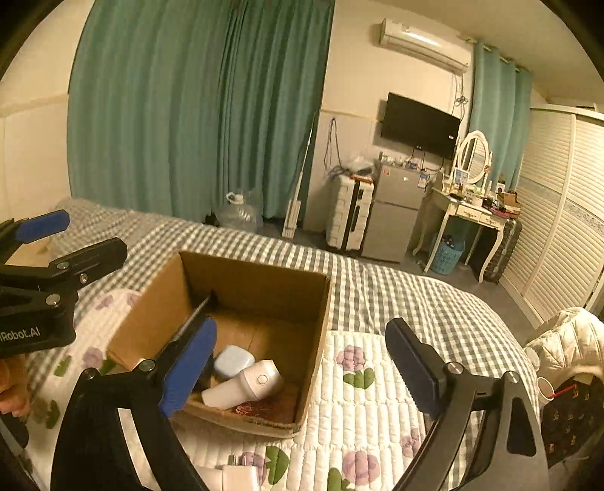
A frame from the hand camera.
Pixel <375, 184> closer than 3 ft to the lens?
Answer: No
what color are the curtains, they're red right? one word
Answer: Teal
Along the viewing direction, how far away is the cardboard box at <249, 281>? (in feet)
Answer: Roughly 1.0 ft.
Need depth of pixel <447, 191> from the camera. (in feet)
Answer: About 5.4 ft.
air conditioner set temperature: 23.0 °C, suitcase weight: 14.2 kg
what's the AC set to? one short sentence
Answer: The air conditioner is set to 23.0 °C.
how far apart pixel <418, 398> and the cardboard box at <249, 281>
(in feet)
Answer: Straight line: 0.9 ft.
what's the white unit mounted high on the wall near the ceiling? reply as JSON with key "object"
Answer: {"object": "air conditioner"}
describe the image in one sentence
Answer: A bedroom seen from between black gripper jaws, with an open box of small items on a checkered, floral bed and furniture along the far wall.
